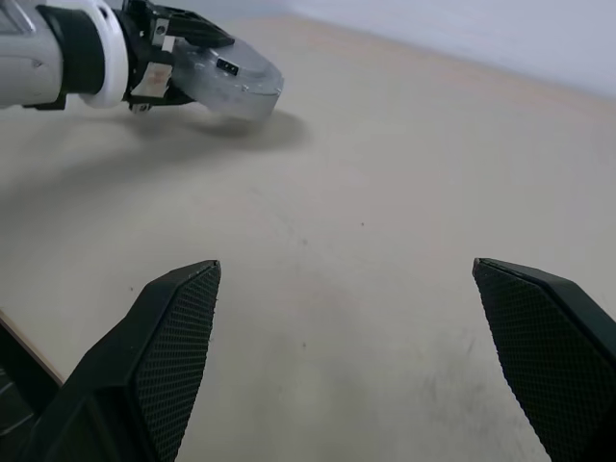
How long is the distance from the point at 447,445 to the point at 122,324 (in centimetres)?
13.1

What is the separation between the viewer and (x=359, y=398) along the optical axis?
15.5cm

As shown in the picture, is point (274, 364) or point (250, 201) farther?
point (250, 201)

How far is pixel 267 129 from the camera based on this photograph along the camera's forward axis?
32.5 cm

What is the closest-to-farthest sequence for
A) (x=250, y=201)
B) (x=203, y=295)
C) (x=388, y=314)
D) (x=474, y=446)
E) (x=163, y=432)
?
(x=163, y=432) → (x=203, y=295) → (x=474, y=446) → (x=388, y=314) → (x=250, y=201)

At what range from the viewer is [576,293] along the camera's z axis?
0.239ft

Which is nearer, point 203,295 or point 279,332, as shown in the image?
point 203,295

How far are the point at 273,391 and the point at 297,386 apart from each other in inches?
0.41

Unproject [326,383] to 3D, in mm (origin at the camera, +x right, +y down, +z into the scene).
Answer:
(10, 64, 159)

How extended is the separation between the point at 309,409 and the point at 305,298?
0.058 m

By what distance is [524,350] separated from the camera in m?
0.080

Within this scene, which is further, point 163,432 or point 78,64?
point 78,64

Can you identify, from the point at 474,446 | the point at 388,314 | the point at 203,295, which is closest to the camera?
the point at 203,295

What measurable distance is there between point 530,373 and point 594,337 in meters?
0.019

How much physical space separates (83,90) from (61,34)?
0.104 ft

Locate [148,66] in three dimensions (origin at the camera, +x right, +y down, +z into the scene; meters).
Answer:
(-0.099, -0.104, 0.239)

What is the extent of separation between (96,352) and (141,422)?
1.3 centimetres

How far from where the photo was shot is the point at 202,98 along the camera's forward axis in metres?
0.267

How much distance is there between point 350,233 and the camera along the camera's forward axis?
238mm

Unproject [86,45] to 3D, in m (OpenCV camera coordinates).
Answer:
(-0.125, -0.107, 0.216)

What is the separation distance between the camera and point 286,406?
14.9 centimetres

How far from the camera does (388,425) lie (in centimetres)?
14.7

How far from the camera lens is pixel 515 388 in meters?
0.083
